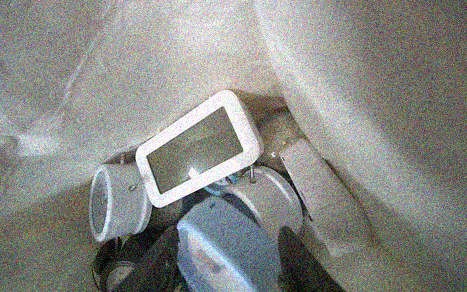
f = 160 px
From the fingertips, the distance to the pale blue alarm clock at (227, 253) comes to 0.3 inches.
